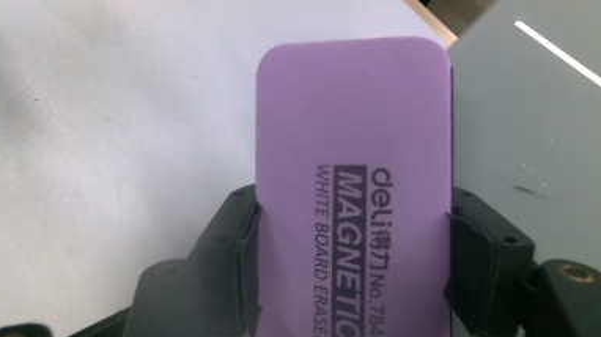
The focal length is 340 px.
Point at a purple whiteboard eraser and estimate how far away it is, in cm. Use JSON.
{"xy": [353, 174], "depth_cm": 7.8}
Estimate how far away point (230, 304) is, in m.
0.068
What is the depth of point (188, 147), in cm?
17.1
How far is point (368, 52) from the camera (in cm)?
7.8
